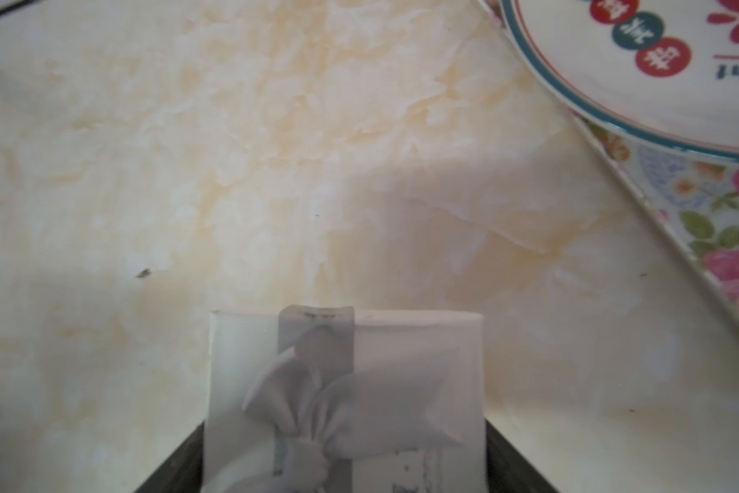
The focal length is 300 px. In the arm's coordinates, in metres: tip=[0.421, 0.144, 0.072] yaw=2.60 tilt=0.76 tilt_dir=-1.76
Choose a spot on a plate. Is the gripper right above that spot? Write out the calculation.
Plate: at (645, 92)
Spot straight below the gripper: (344, 430)
Error right in the picture ≈ 0.121 m
Error up in the picture ≈ 0.123 m
Picture right, in the arm's axes = (cos(yaw), sin(yaw)) = (cos(2.60), sin(2.60)) = (-0.857, 0.516)
Picture up, in the arm's axes = (-sin(yaw), cos(yaw)) = (-0.516, -0.857)
Move = error right · picture right + error up · picture up = 0.121 · (-0.857, 0.516) + 0.123 · (-0.516, -0.857) = (-0.167, -0.043) m
New position = tip + move = (0.421, 0.144) + (-0.167, -0.043) = (0.254, 0.101) m
Length of the move = √((-0.167)² + (-0.043)²) = 0.172 m
Lined up (within 0.02 m)? 0.172 ≥ 0.02, so no
